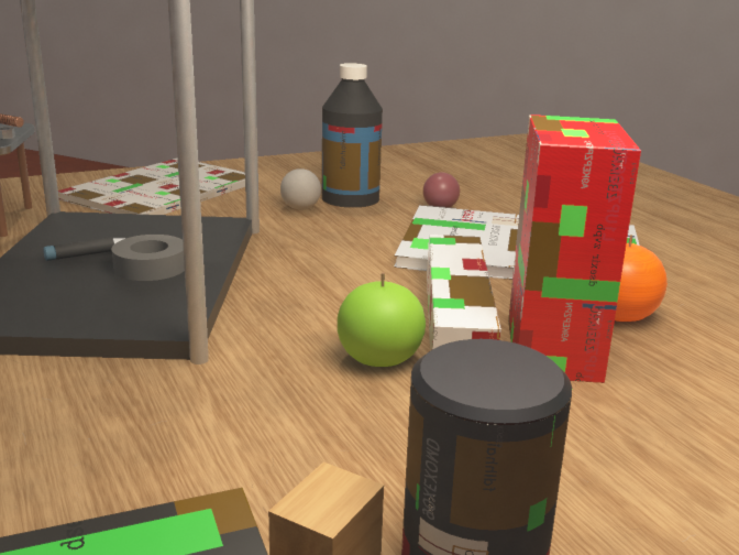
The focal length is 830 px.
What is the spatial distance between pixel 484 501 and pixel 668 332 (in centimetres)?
37.1

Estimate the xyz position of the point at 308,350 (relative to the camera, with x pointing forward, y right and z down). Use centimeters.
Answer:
(62.9, -4.6, 5.5)

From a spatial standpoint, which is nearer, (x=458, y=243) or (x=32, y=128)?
(x=458, y=243)

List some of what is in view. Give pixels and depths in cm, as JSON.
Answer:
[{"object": "book", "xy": [150, 188], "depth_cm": 96.3}, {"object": "ball", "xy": [441, 191], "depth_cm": 92.8}]

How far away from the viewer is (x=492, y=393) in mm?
362

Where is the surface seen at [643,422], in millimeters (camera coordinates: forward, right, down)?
(547, 183, 96)

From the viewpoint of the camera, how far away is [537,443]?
1.167 ft

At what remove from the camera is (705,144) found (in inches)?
103.47

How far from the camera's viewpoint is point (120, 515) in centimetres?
35.0

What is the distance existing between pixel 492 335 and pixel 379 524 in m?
0.207

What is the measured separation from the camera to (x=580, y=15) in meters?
2.663

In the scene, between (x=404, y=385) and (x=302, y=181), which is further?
(x=302, y=181)

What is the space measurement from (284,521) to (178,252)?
380mm

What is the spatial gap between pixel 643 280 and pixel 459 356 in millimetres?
317

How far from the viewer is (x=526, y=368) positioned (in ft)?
1.258

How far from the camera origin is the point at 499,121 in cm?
289.8

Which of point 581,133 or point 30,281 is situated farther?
point 30,281

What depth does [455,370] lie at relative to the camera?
1.246 ft
